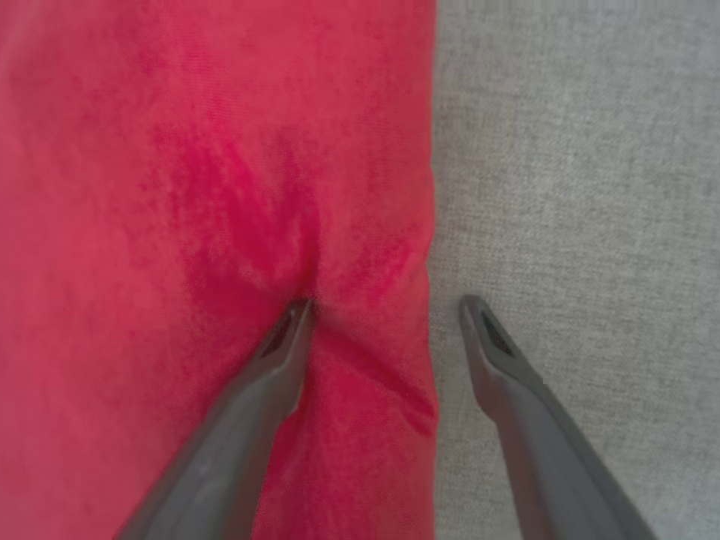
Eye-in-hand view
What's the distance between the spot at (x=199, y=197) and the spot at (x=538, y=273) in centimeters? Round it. 10 centimetres.
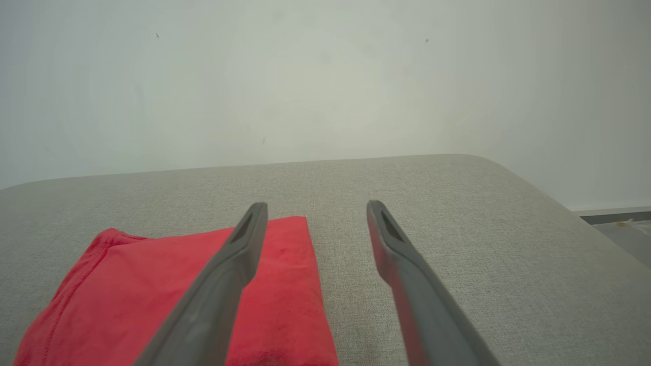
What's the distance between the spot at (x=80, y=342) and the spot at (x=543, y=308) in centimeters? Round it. 36 centimetres.
